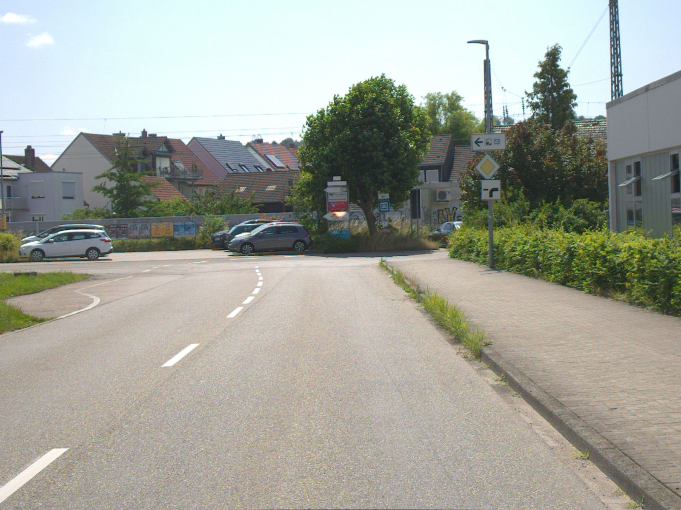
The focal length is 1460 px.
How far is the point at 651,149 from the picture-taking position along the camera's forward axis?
3478 cm

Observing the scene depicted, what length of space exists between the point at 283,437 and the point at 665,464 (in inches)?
121

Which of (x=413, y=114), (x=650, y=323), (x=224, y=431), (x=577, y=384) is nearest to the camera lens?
(x=224, y=431)

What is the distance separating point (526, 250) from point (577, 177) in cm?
1783

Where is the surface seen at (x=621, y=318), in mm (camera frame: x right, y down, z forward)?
(3878, 868, 20088)

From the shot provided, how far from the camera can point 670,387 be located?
481 inches

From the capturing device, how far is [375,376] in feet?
49.3

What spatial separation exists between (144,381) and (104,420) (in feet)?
10.3

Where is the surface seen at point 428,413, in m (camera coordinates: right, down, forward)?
(0.73, 1.31, 12.07)

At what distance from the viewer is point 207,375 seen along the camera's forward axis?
1501 cm

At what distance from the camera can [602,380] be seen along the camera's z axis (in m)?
13.2

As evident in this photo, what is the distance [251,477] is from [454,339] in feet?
36.8

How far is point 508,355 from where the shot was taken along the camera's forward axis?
16050mm

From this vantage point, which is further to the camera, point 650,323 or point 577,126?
point 577,126

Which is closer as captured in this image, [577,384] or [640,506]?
[640,506]

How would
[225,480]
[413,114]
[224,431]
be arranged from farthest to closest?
[413,114]
[224,431]
[225,480]

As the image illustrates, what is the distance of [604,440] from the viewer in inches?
380

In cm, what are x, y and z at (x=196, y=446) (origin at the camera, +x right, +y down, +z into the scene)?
(-101, 133, 1021)

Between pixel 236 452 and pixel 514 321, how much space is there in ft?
38.0

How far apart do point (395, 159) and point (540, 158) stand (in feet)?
62.7

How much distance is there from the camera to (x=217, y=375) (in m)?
15.0

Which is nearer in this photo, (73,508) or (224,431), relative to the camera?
(73,508)

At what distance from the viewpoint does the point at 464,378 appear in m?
14.8
